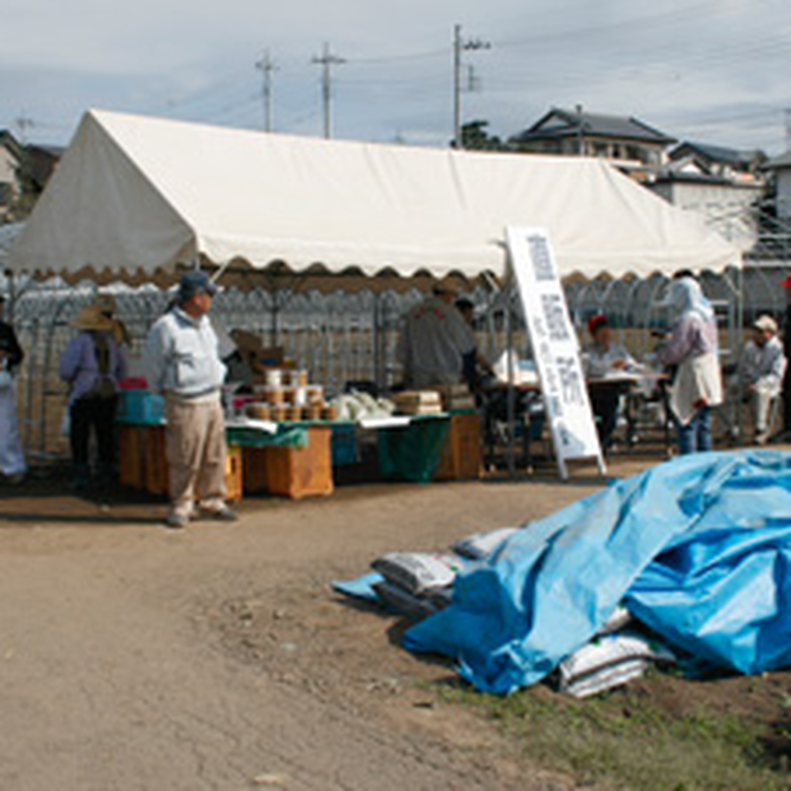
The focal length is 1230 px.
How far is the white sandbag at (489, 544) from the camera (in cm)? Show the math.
Opposite edges: (451, 549), (519, 529)
Actual span ≈ 41.4 cm
Span in the image = sqrt((519 - 451)^2 + (549 - 529)^2) = 71 px
Depth = focal length * actual span / span in the image = 1230 * 41.4 / 71 = 717.2 cm
